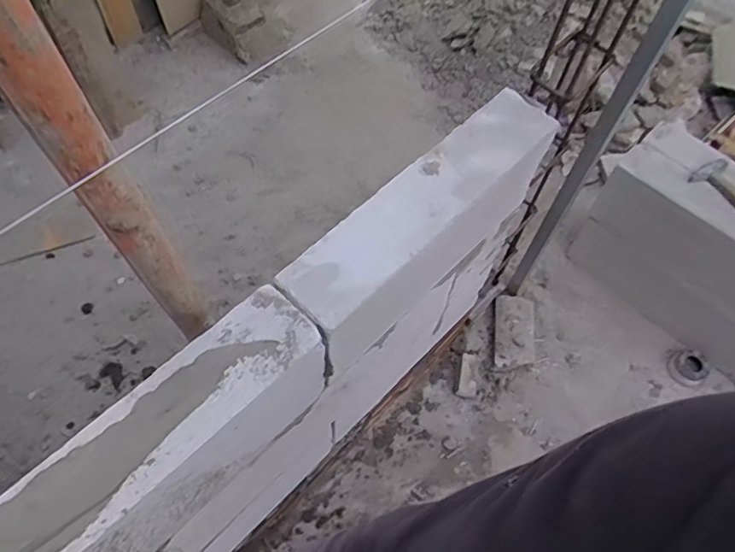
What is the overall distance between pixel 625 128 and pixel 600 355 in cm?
74.9

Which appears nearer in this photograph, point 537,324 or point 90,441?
point 90,441

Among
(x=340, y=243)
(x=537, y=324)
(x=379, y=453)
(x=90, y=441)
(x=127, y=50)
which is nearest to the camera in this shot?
(x=90, y=441)

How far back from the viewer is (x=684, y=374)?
1.497m

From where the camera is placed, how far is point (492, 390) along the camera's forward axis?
1483 mm

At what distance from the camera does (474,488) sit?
336 millimetres

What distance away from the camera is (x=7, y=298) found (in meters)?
1.590

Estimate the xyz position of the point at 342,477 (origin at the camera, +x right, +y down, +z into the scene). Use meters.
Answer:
(-0.057, 0.464, 1.371)

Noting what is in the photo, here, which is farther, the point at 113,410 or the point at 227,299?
the point at 227,299

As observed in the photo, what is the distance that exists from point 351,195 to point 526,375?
69.7cm

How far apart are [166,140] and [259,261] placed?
47.5cm

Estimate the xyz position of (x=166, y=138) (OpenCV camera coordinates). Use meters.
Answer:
(-0.588, -0.404, 1.744)

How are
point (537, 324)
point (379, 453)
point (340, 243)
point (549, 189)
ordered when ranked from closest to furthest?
1. point (340, 243)
2. point (379, 453)
3. point (537, 324)
4. point (549, 189)

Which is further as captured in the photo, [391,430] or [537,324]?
[537,324]

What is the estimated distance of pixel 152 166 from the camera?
1784 millimetres

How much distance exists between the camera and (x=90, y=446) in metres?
0.609

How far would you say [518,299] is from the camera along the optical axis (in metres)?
1.572

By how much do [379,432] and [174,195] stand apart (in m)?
0.929

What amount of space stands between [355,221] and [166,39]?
5.229 feet

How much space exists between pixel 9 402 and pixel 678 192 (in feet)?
5.275

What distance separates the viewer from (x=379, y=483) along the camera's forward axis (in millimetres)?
1377

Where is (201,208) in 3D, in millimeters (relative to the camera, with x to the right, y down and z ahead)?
(-493, -201, 1761)

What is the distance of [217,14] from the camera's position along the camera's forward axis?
1.954m
